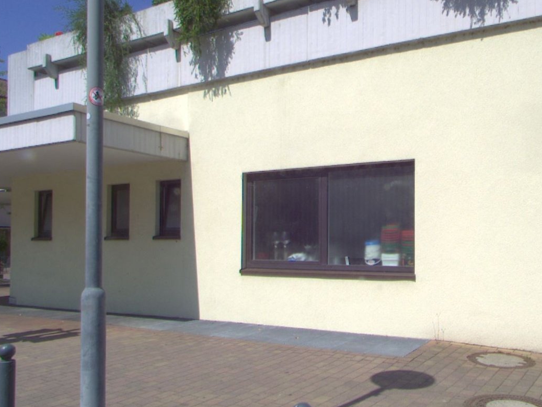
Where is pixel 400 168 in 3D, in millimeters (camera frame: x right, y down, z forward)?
(1788, -467, 6943)

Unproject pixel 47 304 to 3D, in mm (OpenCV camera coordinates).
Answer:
(-4554, 2021, 11288)

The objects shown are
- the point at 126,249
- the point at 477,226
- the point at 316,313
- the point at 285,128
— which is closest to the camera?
the point at 477,226

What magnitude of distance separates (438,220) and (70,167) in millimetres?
7361

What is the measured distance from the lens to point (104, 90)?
2682 millimetres

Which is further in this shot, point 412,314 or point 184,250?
point 184,250

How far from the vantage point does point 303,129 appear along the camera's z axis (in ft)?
25.6

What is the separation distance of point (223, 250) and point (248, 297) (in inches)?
35.0

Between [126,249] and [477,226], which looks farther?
[126,249]

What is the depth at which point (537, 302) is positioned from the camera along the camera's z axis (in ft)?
18.6

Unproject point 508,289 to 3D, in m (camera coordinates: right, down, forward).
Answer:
(2.89, 0.99, 5.88)

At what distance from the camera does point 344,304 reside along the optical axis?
23.7 feet

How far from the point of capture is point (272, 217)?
10.6m

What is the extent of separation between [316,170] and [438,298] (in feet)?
8.43

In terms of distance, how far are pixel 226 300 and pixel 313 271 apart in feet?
5.62

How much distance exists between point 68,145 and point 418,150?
17.0 ft

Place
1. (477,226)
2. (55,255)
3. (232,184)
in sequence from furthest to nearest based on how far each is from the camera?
(55,255)
(232,184)
(477,226)

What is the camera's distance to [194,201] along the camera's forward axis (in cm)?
906

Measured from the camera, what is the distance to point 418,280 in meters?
6.56

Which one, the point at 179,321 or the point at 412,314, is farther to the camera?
the point at 179,321

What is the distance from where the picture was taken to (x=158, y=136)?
866cm

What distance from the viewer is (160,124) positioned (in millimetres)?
9561

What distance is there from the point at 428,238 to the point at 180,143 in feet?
15.0
